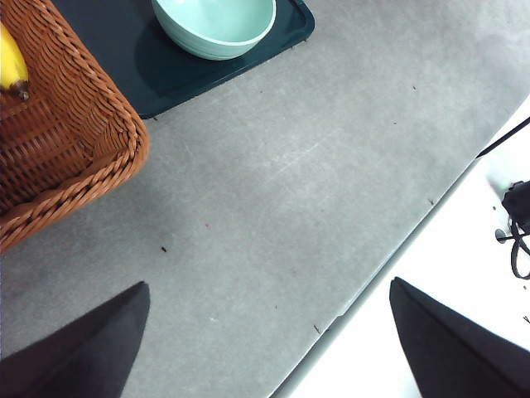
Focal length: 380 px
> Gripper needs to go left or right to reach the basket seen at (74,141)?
Left
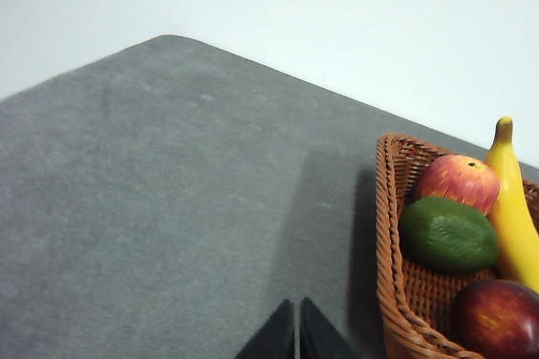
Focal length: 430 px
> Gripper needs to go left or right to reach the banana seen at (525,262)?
Right
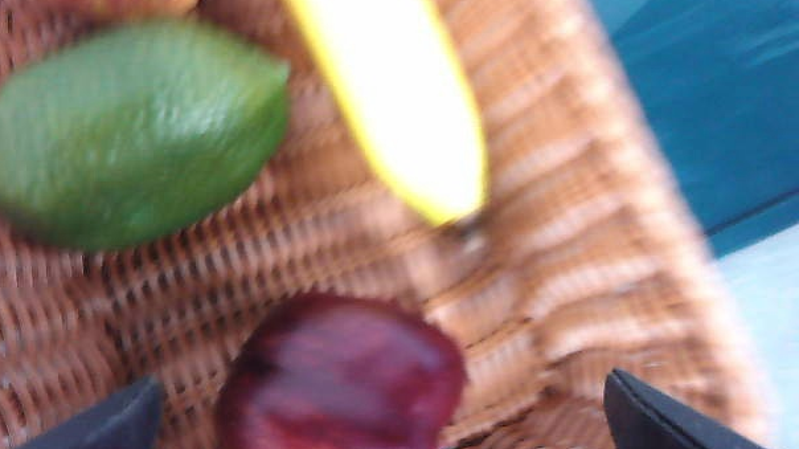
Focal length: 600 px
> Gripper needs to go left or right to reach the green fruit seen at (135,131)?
Left
